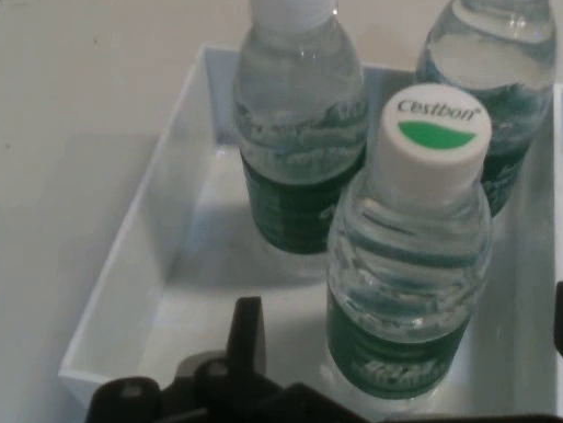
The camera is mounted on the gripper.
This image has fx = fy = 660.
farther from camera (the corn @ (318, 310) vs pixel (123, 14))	not found
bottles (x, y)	(406, 265)
